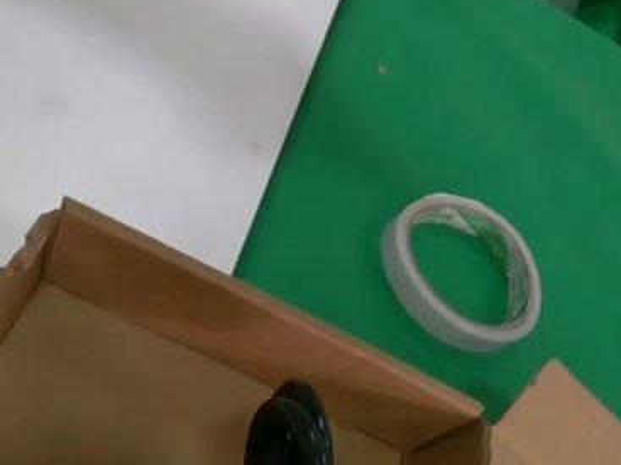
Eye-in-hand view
What's the distance to the spot at pixel <190, 242> from the camera position? (in cm)
about 30.1 centimetres
the depth at the spot at pixel <579, 273>? (in cm)
about 42.3 centimetres
Compute the depth of the spot at pixel <542, 278> in camera coordinates. (in cm)
about 40.4 centimetres
Which is the more distant of the spot at pixel <224, 68> and the spot at pixel <308, 310>?
the spot at pixel <224, 68>
